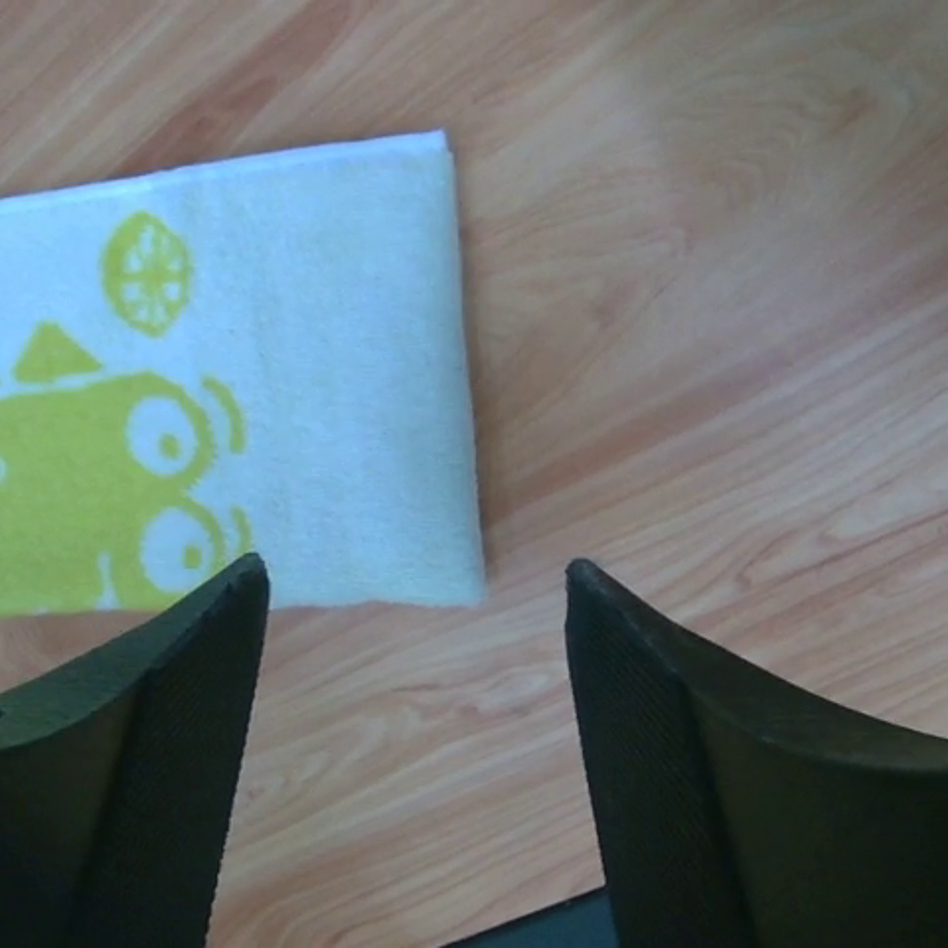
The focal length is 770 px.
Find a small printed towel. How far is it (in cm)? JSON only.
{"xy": [62, 399], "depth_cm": 23.3}
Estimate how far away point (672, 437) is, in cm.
21.2
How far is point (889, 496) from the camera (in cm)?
20.4
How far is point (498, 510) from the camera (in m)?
0.227
